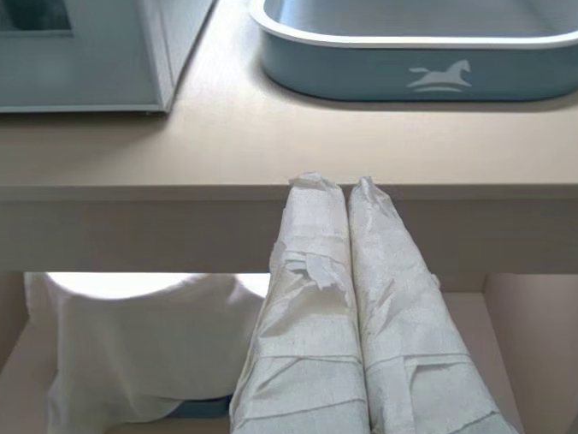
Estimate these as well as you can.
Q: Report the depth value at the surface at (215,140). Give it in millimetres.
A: Roughly 477 millimetres
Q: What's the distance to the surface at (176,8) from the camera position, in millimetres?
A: Roughly 538 millimetres
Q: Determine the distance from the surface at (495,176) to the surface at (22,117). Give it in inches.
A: Roughly 16.4 inches
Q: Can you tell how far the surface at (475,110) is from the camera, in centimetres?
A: Roughly 50.9 centimetres
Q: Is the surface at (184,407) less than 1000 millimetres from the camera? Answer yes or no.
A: Yes
